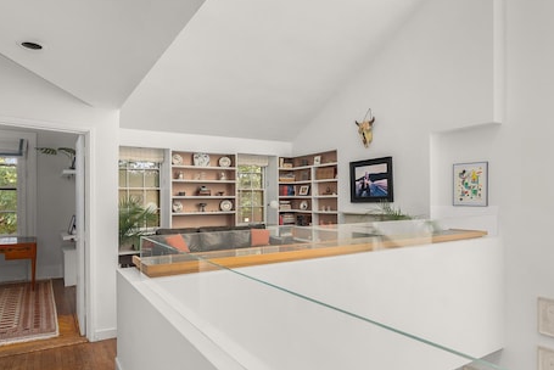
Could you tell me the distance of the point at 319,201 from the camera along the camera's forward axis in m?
6.42

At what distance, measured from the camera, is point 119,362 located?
2.51m

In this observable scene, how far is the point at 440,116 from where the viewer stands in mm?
4466

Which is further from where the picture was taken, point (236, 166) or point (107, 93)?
point (236, 166)

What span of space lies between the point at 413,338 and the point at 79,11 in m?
1.98

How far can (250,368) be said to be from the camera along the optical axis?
105 centimetres

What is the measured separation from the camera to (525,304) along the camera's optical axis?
3.61 metres

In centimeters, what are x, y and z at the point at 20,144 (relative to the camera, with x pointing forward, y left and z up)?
(554, 398, 63)

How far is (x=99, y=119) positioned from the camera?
3.40 meters

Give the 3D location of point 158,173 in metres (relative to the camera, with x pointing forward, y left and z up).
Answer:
(5.90, 1.90, 0.18)

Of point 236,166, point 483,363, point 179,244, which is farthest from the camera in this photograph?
point 236,166

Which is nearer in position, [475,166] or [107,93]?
[107,93]

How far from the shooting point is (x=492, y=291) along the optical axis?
11.4 feet

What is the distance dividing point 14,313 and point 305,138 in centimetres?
483

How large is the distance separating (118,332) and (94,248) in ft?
3.36

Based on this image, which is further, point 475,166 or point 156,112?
point 156,112

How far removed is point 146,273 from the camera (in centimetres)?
220

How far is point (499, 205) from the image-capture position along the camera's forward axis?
13.1 ft

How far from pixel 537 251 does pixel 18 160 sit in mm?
6779

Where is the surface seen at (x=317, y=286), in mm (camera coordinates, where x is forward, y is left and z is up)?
(2010, -211, -548)

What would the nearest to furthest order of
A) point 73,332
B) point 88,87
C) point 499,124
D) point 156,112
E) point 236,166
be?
1. point 88,87
2. point 73,332
3. point 499,124
4. point 156,112
5. point 236,166

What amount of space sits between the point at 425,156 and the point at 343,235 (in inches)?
104

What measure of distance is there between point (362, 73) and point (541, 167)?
2.64 metres
